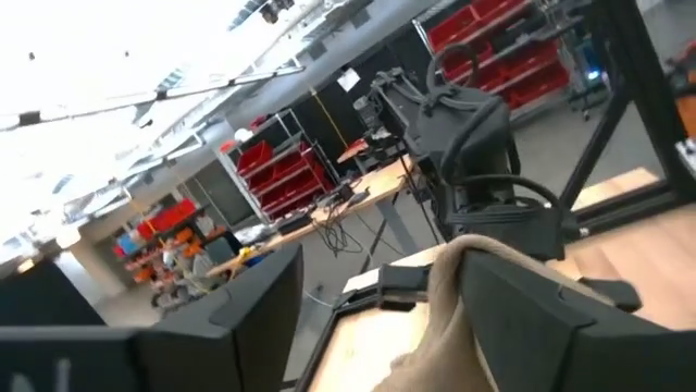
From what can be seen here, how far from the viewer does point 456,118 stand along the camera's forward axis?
27.1 cm

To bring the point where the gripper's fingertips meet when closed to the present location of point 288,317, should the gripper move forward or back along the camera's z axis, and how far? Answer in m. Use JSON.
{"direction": "back", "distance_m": 0.021}

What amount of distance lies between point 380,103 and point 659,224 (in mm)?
512

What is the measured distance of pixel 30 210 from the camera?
4272 mm

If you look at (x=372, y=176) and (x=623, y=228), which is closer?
(x=623, y=228)

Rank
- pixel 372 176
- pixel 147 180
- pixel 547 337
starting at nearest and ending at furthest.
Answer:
pixel 547 337, pixel 372 176, pixel 147 180

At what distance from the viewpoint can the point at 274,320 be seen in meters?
0.078

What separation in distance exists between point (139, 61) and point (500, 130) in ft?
15.548

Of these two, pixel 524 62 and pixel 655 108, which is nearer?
pixel 655 108

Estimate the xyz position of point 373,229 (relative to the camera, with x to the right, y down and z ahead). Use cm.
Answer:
(23.0, 30.3, 357.5)

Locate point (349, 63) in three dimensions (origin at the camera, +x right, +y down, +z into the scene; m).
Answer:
(-0.018, -1.961, 5.093)

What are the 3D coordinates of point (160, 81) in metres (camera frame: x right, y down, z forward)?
(-2.344, -1.452, 4.301)

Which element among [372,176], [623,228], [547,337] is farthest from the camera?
[372,176]

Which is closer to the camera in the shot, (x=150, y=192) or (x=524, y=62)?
(x=524, y=62)

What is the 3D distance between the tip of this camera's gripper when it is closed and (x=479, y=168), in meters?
0.180

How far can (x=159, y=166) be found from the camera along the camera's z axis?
5145 mm

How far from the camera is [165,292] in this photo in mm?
3228

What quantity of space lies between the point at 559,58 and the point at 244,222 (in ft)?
15.592

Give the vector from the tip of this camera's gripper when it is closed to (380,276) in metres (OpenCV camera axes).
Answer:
(0.012, 0.039, 0.157)

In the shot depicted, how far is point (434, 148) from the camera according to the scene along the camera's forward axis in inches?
10.39

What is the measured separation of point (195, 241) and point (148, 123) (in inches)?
107.36

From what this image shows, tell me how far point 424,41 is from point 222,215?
3812 mm

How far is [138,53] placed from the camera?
388.2 cm

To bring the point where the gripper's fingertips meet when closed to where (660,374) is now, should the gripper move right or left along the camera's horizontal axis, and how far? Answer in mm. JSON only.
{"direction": "right", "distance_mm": 29}

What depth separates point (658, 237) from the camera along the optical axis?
561 mm

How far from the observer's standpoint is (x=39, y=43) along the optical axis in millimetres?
3072

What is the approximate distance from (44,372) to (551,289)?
0.267ft
